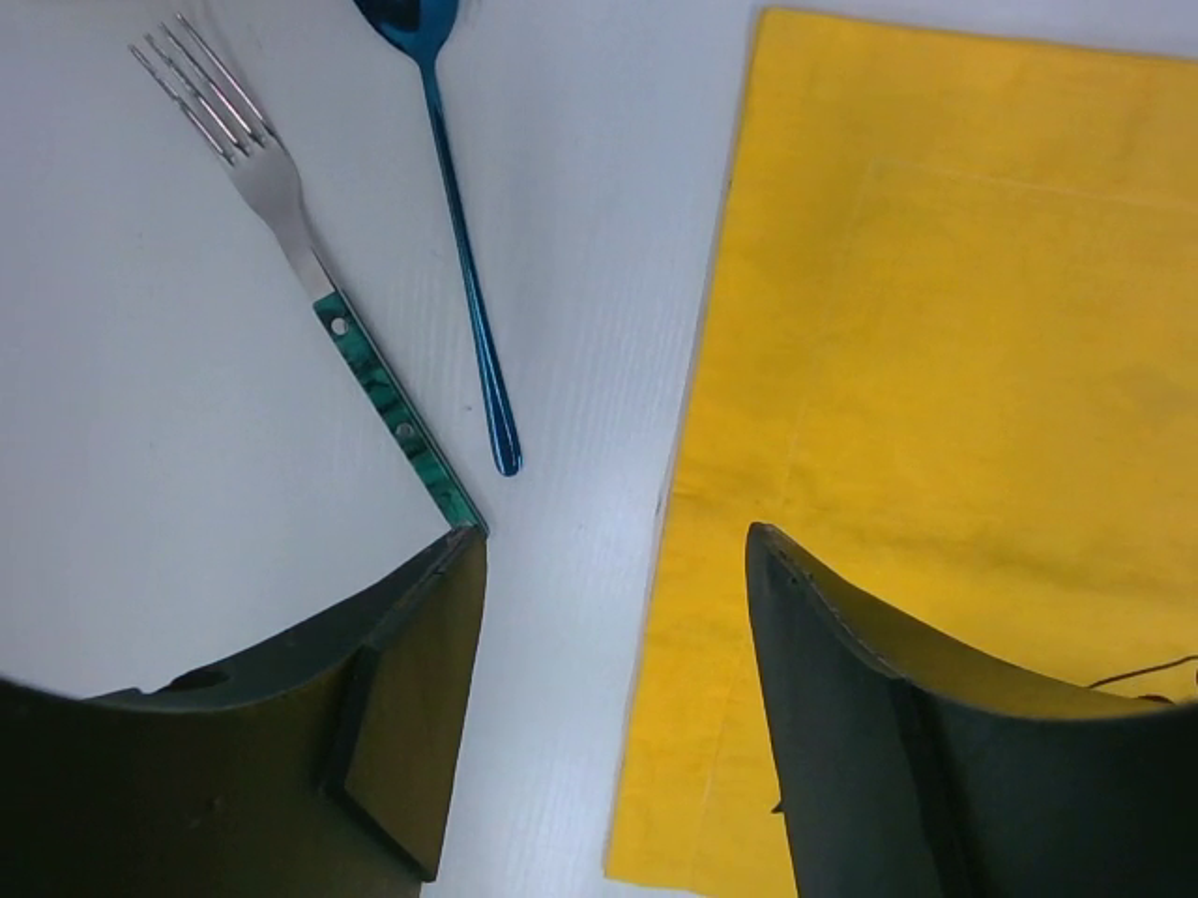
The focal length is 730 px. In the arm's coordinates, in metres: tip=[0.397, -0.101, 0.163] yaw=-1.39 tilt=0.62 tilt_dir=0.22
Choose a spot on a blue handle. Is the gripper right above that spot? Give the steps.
Blue handle: pixel (500, 421)
Spot straight below the gripper: (628, 409)
Error right in the image ≈ -0.051 m
Error up in the image ≈ -0.005 m
Image right, in the arm's axes = (cos(yaw), sin(yaw)) = (cos(-1.39), sin(-1.39)) = (0.180, -0.984)
Image up, in the arm's axes = (-sin(yaw), cos(yaw)) = (0.984, 0.180)
Move = error right * image right + error up * image up = -0.051 * (0.180, -0.984) + (-0.005) * (0.984, 0.180) = (-0.014, 0.049) m
Target = tip + move = (0.397, -0.101) + (-0.014, 0.049) = (0.383, -0.052) m
Distance to move = sqrt((-0.014)^2 + 0.049^2) = 0.051 m
Lined up (within 0.02 m)? 0.051 >= 0.02, so no
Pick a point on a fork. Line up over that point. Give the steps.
Fork: pixel (214, 101)
Spot straight below the gripper: (628, 409)
Error right in the image ≈ -0.152 m
Error up in the image ≈ 0.116 m
Image right, in the arm's axes = (cos(yaw), sin(yaw)) = (cos(-1.39), sin(-1.39)) = (0.180, -0.984)
Image up, in the arm's axes = (-sin(yaw), cos(yaw)) = (0.984, 0.180)
Move = error right * image right + error up * image up = -0.152 * (0.180, -0.984) + 0.116 * (0.984, 0.180) = (0.087, 0.170) m
Target = tip + move = (0.397, -0.101) + (0.087, 0.170) = (0.484, 0.069) m
Distance to move = sqrt(0.087^2 + 0.170^2) = 0.191 m
Lined up to begin with (within 0.02 m)? 0.191 >= 0.02, so no
